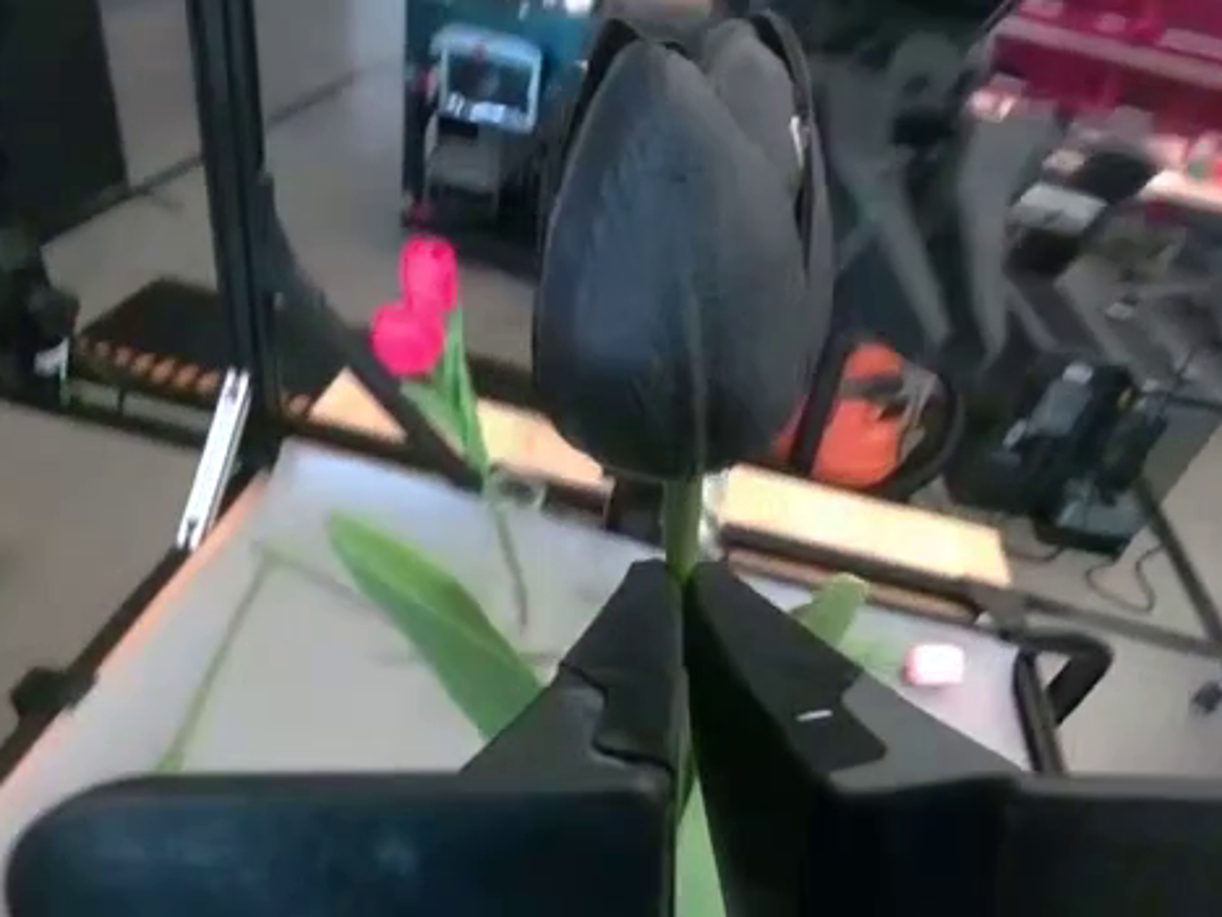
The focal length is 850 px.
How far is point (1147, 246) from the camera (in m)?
3.864
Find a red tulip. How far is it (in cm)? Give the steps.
Location: (408, 333)
Edge pixels: (408, 301), (408, 377)
Size in pixels = 377 - 301 = 76 px
Physical size ≈ 4.4 cm
Distance = focal length * physical size / size in pixels = 850 * 4.4 / 76 = 49.2 cm
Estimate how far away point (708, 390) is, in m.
0.092
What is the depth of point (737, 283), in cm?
8.9
